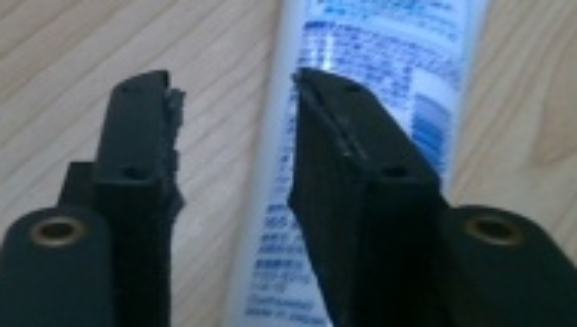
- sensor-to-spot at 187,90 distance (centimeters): 17.9
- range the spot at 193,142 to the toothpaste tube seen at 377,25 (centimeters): 5.5
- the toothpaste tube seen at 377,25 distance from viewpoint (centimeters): 16.9
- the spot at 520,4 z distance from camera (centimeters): 20.6
